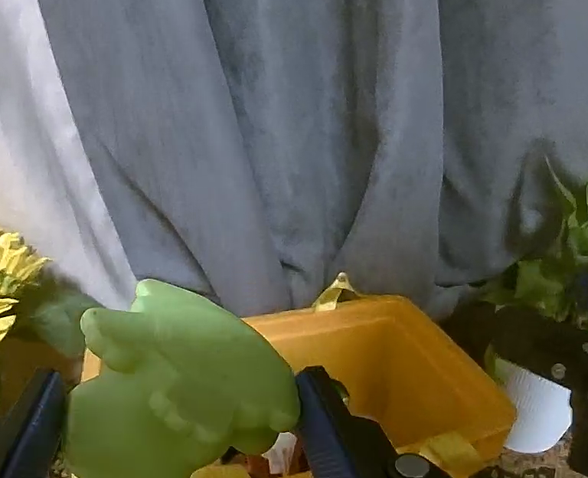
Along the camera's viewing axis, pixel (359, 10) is 37.3 cm out.
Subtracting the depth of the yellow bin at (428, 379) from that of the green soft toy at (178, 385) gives -28.0 cm.
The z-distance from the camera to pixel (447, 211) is 53.4 cm.
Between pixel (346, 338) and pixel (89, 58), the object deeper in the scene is pixel (346, 338).
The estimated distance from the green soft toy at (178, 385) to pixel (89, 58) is 34.3 cm.
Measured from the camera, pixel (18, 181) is 33.3 cm away.
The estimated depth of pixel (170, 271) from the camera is 48.1 cm.
